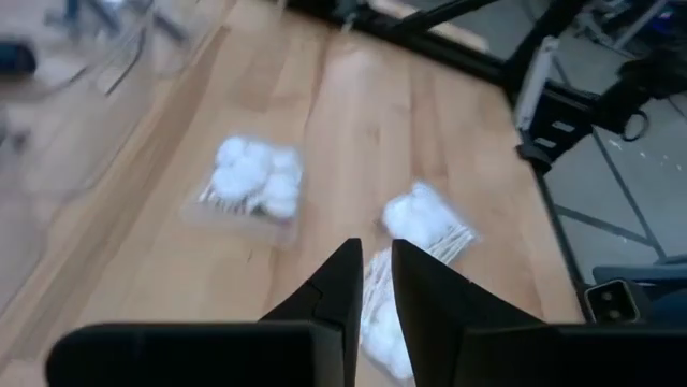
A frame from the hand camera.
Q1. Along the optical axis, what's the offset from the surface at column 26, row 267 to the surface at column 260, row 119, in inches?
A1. 6.0 in.

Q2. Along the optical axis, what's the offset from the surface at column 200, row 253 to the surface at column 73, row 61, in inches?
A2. 2.7 in.

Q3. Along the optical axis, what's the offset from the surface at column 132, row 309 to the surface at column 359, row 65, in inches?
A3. 11.1 in.

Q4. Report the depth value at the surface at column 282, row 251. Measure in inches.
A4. 11.7 in.

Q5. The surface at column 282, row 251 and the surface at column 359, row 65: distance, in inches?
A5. 13.1 in.

